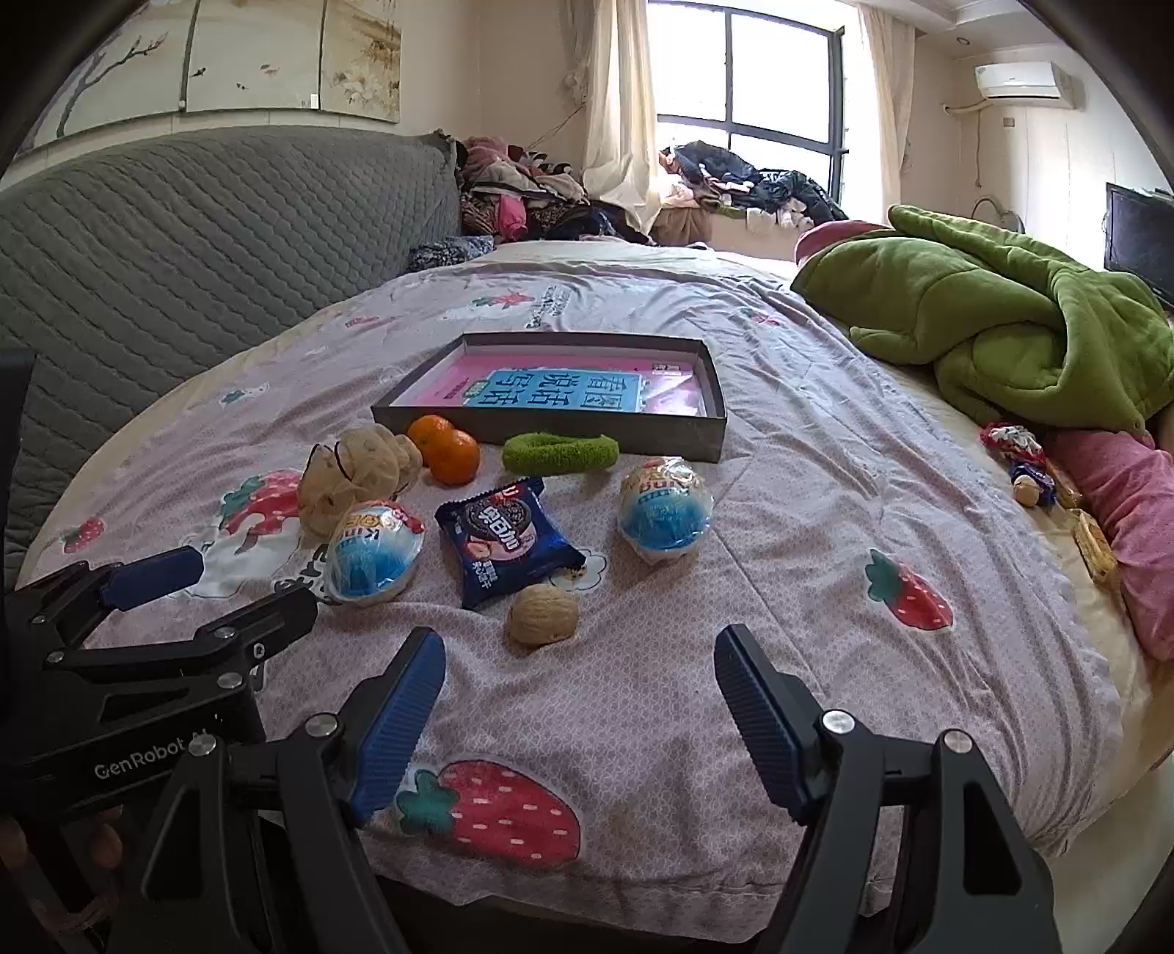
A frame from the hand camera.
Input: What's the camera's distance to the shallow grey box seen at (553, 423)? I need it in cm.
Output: about 34.0 cm
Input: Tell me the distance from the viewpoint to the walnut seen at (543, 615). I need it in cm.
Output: about 19.8 cm
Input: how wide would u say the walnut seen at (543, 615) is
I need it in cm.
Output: about 3.2 cm
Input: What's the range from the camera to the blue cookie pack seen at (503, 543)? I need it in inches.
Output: about 9.3 in
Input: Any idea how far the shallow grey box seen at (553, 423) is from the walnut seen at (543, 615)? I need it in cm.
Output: about 18.2 cm
